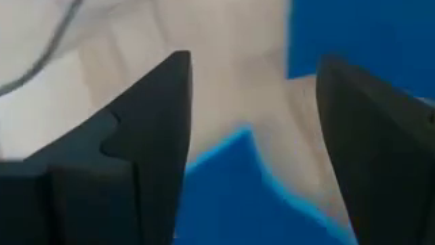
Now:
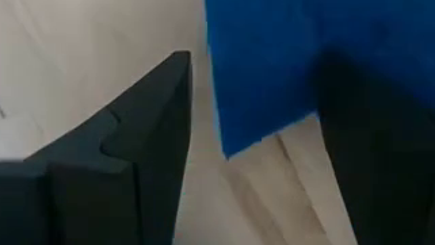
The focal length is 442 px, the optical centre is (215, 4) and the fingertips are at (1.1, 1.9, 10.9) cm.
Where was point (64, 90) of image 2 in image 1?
[209, 44]
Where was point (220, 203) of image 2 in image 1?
[281, 111]
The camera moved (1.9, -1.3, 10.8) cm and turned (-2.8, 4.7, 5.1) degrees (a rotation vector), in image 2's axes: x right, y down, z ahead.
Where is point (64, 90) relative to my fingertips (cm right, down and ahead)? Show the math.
Match in image 1: (209, 44)
Lens distortion: small
Without the rotation = (209, 44) rotated by (2.8, -4.7, -5.1) degrees = (175, 24)
Shift in x = 175 - 64 = 111 px
Pixels from centre = 175 - 215 = -40 px
Depth = (focal length * move right - pixels from centre * move ahead) / shift = (442 * 1.9 - (-40) * 10.8) / 111 = (839.8 - (-432)) / 111 = 1271.8 / 111 = 11.5 cm
Right of the camera = (x - centre x) * depth / focal length = (64 - 215) * 11.5 / 442 = -3.9 cm
Down from the camera = (y - centre y) * depth / focal length = (90 - 4) * 11.5 / 442 = 2.2 cm
Offset = (right, down, depth) - fingertips = (-3.9, 2.2, 11.5) - (1.1, 1.9, 10.9) = (-5.0, 0.3, 0.6) cm
Between the fingers? maybe
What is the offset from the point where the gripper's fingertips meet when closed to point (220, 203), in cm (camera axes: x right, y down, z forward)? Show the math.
Match in image 1: (281, 111)
Lens distortion: small
Without the rotation = (281, 111) rotated by (2.8, -4.7, -5.1) degrees = (252, 83)
Shift in y = 83 - 203 = -120 px
Pixels from centre = 83 - 4 = 79 px
Depth = (focal length * move down - pixels from centre * move ahead) / shift = (442 * (-1.3) - 79 * 10.8) / (-120) = (-574.6 - 853.2) / (-120) = -1427.8 / (-120) = 11.9 cm
Right of the camera = (x - centre x) * depth / focal length = (220 - 215) * 11.9 / 442 = 0.1 cm
Down from the camera = (y - centre y) * depth / focal length = (203 - 4) * 11.9 / 442 = 5.4 cm
Offset = (right, down, depth) - fingertips = (0.1, 5.4, 11.9) - (1.1, 1.9, 10.9) = (-1.0, 3.5, 1.0) cm
Between the fingers? no
